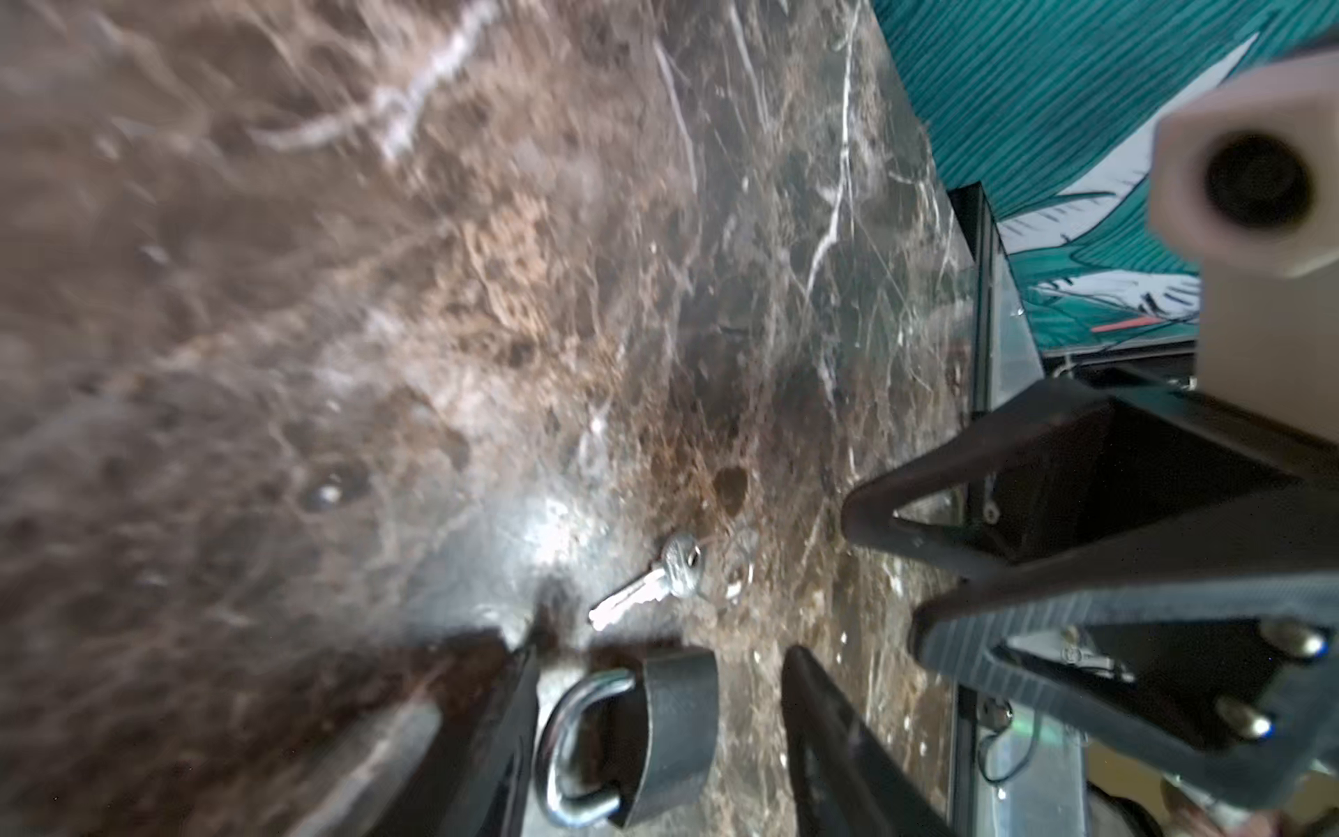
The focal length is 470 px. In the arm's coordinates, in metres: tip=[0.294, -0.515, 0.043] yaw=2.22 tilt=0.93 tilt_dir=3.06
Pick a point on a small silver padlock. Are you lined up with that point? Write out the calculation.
Small silver padlock: pixel (667, 723)
Going straight down, the gripper lands at: (589, 649)
Error right in the image ~ 0.014 m
Error up in the image ~ -0.016 m
Image right, in the arm's axes = (cos(yaw), sin(yaw)) = (cos(2.22), sin(2.22)) = (-0.605, 0.797)
Image up, in the arm's axes = (-sin(yaw), cos(yaw)) = (-0.797, -0.605)
Move = error right * image right + error up * image up = 0.014 * (-0.605, 0.797) + (-0.016) * (-0.797, -0.605) = (0.004, 0.021) m
New position = tip + move = (0.294, -0.515) + (0.004, 0.021) = (0.298, -0.494) m
Length of the move = sqrt(0.004**2 + 0.021**2) = 0.021 m
Lined up (within 0.02 m)? 0.021 >= 0.02, so no
